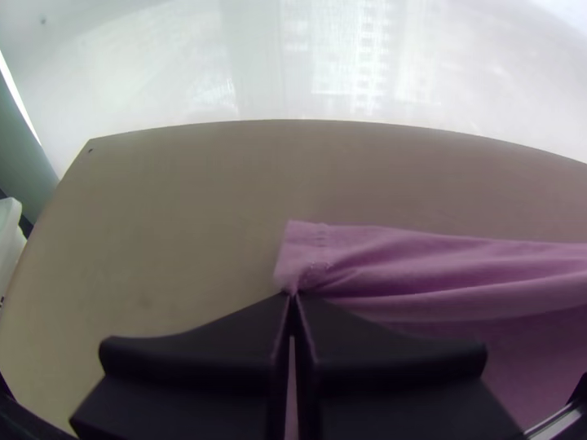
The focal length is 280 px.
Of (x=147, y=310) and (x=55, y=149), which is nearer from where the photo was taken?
(x=147, y=310)

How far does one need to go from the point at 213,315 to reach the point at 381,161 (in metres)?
0.175

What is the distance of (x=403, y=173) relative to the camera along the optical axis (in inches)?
8.48

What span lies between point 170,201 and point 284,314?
0.556ft

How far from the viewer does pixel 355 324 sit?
2.50 inches

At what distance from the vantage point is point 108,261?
0.584 ft

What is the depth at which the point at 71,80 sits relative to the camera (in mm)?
353

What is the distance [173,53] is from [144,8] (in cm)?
9.1

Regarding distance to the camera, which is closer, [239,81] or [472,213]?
[472,213]

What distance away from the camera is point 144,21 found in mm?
293

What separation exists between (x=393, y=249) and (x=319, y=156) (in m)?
0.105

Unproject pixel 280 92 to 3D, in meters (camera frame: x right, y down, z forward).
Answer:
(-0.020, -0.192, 0.393)

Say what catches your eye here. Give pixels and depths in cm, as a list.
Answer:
- stitched hem (317, 248): 17.2 cm

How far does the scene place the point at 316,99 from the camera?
0.397 metres

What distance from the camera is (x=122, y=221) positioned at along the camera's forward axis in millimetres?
201

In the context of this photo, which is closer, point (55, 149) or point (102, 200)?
point (102, 200)

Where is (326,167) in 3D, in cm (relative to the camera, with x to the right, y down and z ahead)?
(2.7, -4.2, 22.2)

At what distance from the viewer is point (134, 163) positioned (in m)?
0.245
